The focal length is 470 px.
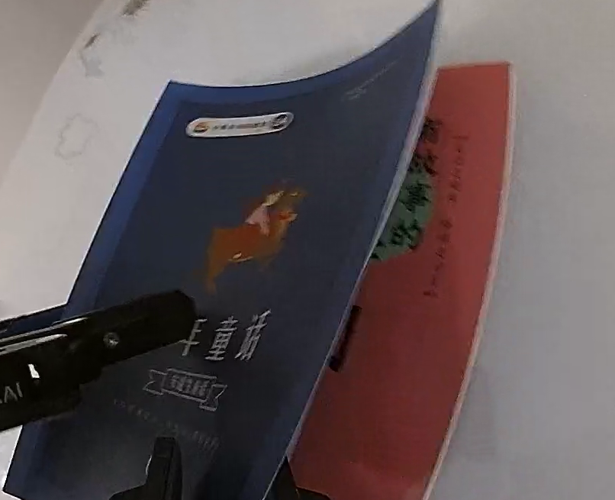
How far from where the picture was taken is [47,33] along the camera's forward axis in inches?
47.04

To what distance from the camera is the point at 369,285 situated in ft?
0.503

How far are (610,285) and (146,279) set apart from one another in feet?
0.539

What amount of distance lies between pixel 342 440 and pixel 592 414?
0.075 m

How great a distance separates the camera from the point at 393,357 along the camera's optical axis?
138 mm

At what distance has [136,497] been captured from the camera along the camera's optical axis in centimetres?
8.3

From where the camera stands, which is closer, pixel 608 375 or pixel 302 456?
pixel 608 375

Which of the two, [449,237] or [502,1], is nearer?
[449,237]

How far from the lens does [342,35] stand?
231 mm

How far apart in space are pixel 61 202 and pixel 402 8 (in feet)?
0.918

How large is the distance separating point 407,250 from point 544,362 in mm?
57

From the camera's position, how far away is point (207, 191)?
18.2 centimetres

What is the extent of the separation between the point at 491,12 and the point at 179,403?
209 millimetres

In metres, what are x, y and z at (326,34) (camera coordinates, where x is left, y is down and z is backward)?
(-0.015, -0.118, -0.239)

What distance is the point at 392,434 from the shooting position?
0.127 metres

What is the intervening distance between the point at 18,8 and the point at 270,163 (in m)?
1.459

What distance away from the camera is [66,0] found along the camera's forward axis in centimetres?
122.8

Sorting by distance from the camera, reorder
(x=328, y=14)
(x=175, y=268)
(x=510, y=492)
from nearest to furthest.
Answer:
(x=510, y=492) < (x=175, y=268) < (x=328, y=14)

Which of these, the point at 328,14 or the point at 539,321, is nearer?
the point at 539,321

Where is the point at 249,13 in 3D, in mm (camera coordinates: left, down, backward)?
(32, -167, -299)

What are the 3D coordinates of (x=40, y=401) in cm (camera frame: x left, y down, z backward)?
(6.9, 3.8, -10.3)

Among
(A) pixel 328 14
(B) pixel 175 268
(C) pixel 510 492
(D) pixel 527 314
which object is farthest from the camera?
(A) pixel 328 14

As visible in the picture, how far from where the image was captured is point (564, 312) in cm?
12.1
